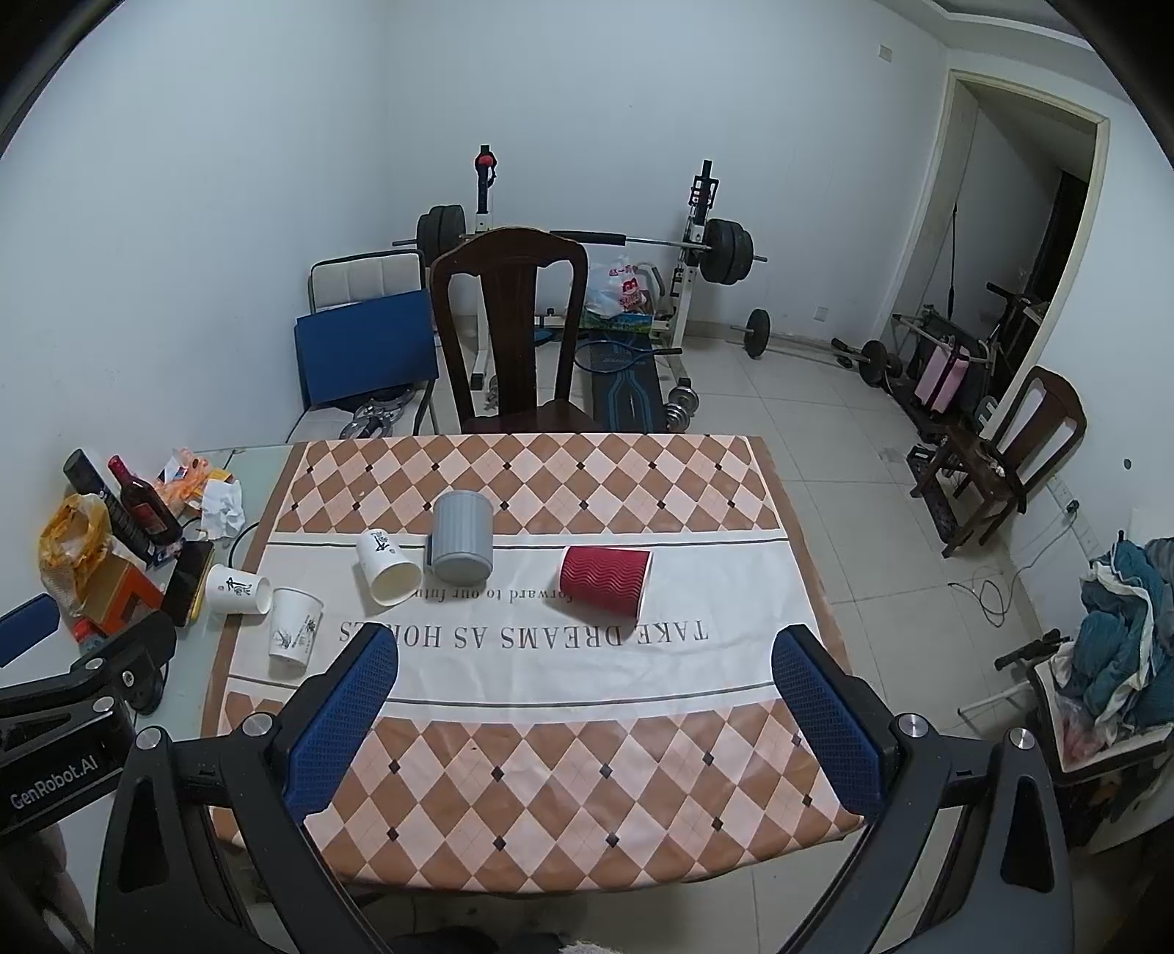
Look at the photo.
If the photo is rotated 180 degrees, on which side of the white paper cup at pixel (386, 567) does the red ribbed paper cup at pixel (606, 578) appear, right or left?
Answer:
left
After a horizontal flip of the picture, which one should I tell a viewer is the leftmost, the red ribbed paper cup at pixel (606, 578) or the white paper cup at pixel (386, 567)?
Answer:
the red ribbed paper cup
